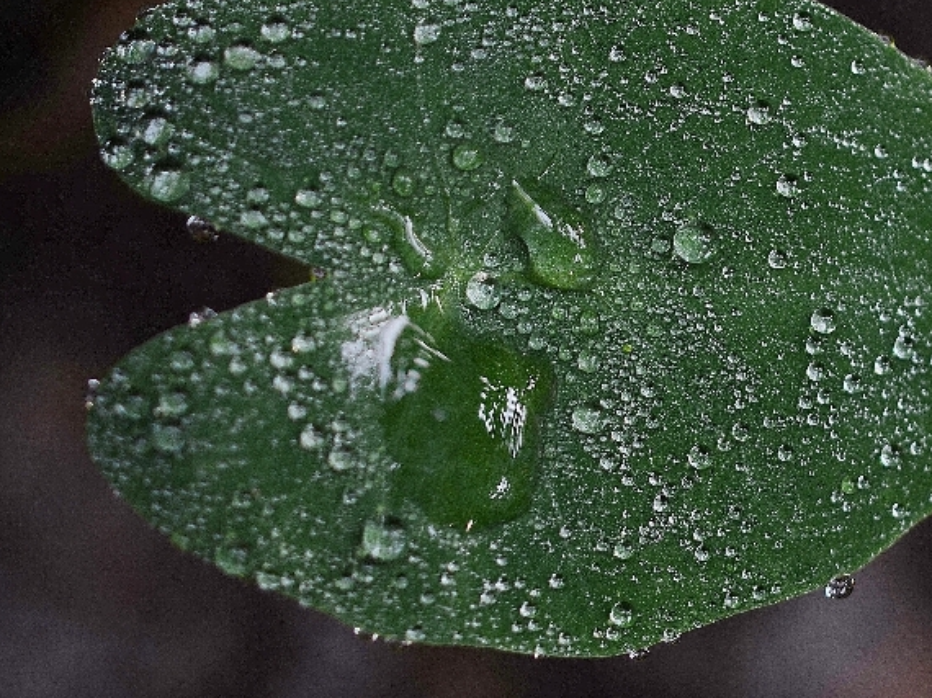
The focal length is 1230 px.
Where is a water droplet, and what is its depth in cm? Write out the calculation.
Pixel: (465, 427)
Opposite edges: (452, 332), (478, 523)
Span in pixels = sqrt((478 - 452)^2 + (523 - 332)^2) = 193 px
Actual span: about 1.3 cm
Depth = focal length * actual span / span in pixels = 1230 * 1.3 / 193 = 8.3 cm
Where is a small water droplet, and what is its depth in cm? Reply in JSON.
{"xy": [553, 236], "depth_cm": 8.2}
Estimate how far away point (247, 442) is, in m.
0.081
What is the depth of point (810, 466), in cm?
8.5
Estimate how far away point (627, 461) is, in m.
0.083
